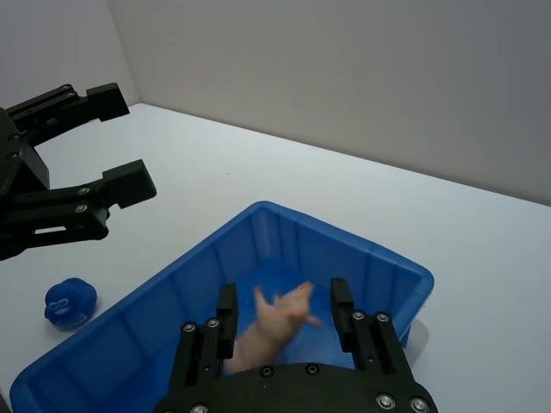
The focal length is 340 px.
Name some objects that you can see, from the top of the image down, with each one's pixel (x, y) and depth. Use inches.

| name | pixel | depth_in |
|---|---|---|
| blue rubber duck | [70, 303] | 12.4 |
| blue plastic bin | [121, 361] | 10.5 |

